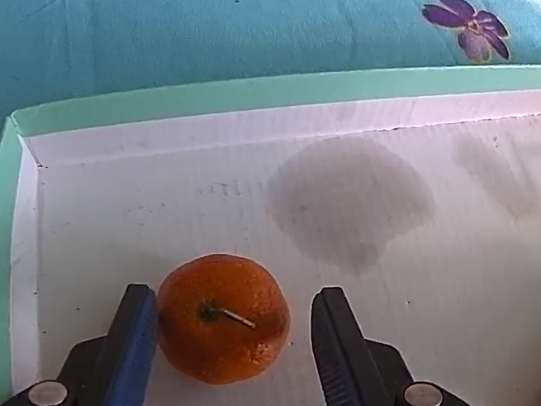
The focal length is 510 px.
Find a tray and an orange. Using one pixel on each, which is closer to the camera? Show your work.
Tray: pixel (475, 207), depth: about 17.6 cm
Orange: pixel (222, 312), depth: about 12.4 cm
Compare the depths: 12.4 < 17.6
Closer: orange
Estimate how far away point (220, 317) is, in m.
0.123
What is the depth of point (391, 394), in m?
0.078
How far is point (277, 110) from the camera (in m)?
0.172
